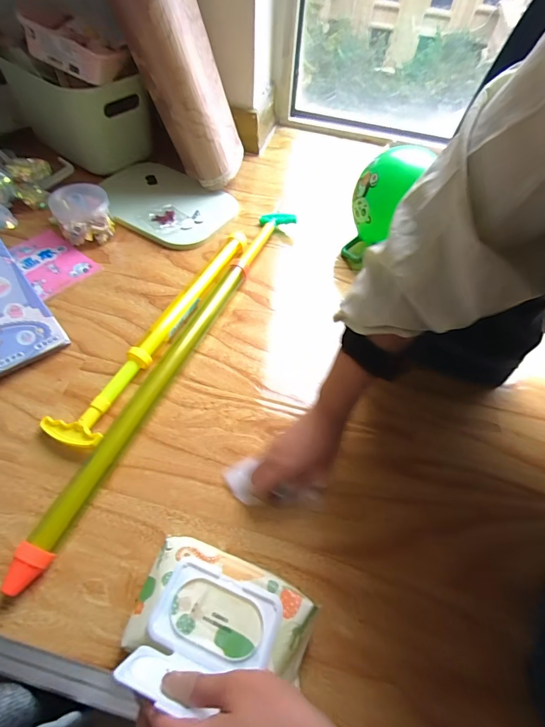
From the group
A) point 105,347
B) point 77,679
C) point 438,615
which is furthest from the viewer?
point 105,347

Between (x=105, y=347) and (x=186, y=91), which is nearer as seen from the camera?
(x=105, y=347)

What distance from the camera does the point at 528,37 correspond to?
0.277m

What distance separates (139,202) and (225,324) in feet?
1.023

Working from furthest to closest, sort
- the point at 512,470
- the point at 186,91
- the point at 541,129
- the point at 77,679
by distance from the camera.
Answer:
the point at 186,91, the point at 512,470, the point at 77,679, the point at 541,129

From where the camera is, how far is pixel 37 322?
0.460 m

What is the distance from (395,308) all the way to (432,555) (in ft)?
0.864

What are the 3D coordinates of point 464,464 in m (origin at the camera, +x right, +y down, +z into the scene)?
(0.228, 0.120, 0.426)

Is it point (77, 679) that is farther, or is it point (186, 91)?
point (186, 91)

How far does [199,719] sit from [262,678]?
4.1cm

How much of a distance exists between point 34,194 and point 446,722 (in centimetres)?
85.8

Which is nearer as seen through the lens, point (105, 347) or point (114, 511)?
point (114, 511)

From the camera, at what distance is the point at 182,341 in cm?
48.2

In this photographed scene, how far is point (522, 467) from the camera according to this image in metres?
0.433

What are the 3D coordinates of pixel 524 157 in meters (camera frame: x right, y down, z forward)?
(0.138, -0.113, 0.196)

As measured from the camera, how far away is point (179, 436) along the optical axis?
16.48 inches

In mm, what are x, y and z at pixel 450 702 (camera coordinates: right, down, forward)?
(152, 289, 307)

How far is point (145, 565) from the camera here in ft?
1.140

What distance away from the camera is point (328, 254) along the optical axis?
86.3 cm

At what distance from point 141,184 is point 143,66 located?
178 millimetres

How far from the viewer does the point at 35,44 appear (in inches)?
20.70

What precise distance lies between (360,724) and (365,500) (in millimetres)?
177

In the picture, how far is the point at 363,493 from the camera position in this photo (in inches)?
15.54
